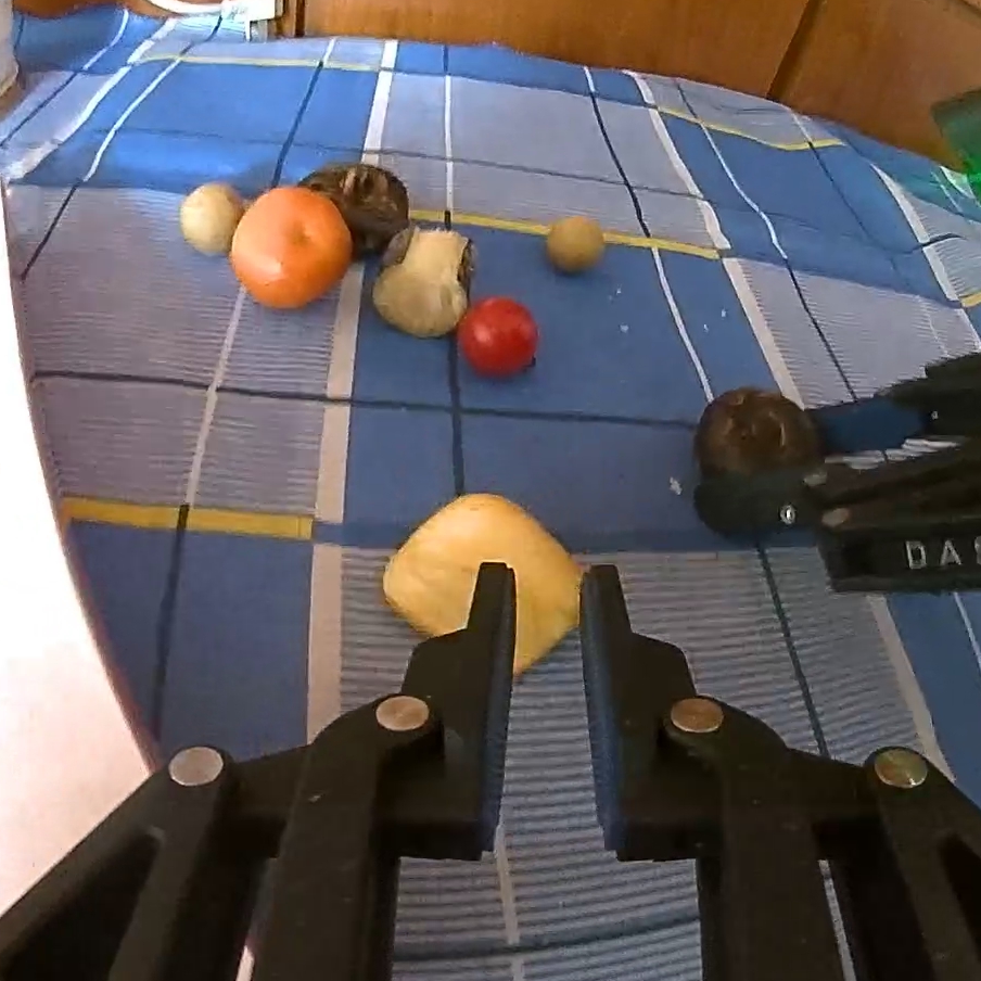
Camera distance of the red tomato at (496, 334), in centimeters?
21.3 centimeters
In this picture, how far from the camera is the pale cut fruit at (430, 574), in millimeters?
152 millimeters
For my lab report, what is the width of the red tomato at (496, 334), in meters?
0.026 meters
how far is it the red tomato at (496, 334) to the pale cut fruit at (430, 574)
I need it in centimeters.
8.9 centimeters
